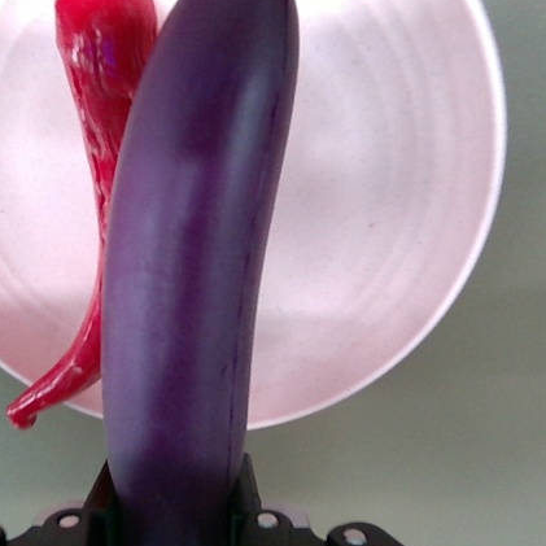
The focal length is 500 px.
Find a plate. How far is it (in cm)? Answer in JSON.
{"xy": [385, 204], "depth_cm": 17.1}
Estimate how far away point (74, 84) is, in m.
0.138
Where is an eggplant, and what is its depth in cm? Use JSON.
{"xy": [204, 142], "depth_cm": 8.8}
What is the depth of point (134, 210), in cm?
9.6
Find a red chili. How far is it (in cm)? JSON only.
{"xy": [106, 18], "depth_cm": 12.8}
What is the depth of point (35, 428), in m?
0.249
